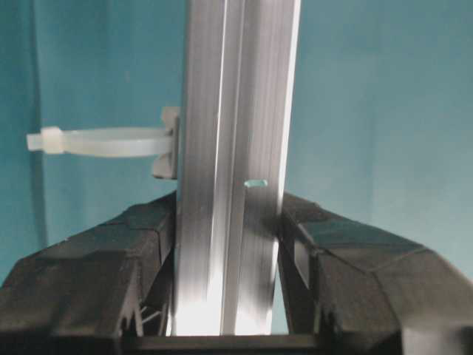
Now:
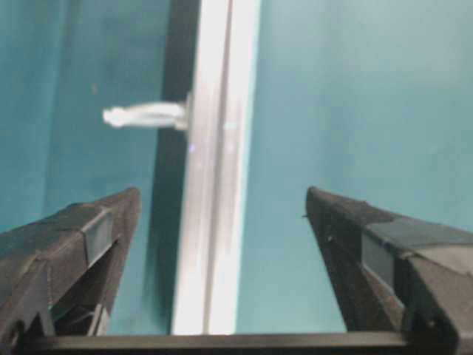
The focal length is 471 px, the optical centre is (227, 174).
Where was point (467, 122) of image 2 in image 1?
[399, 96]
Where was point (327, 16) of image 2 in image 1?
[299, 17]
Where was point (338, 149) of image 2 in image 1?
[303, 120]
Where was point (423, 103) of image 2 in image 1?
[368, 83]
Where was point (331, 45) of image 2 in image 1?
[302, 41]
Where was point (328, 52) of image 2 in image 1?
[299, 47]
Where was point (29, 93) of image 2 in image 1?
[91, 94]
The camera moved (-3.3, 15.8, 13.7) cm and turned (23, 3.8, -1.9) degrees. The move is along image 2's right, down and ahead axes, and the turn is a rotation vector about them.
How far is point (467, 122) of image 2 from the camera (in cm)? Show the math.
Same point in image 1: (399, 96)
Lens distortion: small
Corrected for the turn = (399, 96) rotated by (-23, -3.8, 1.9) degrees = (366, 293)
Shift in y = 293 − 122 = 171 px
Pixels from centre = 293 − 174 = 119 px
Depth = (focal length × move down − pixels from centre × move ahead) / shift = (471 × 15.8 − 119 × 13.7) / 171 = (7441.8 − 1630.3) / 171 = 5811.5 / 171 = 34.0 cm
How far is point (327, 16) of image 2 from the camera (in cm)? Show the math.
Same point in image 1: (299, 17)
Lens distortion: small
Corrected for the turn = (299, 17) rotated by (-23, -3.8, 1.9) degrees = (266, 214)
Shift in y = 214 − 16 = 198 px
Pixels from centre = 214 − 174 = 40 px
Depth = (focal length × move down − pixels from centre × move ahead) / shift = (471 × 15.8 − 40 × 13.7) / 198 = (7441.8 − 548) / 198 = 6893.8 / 198 = 34.8 cm
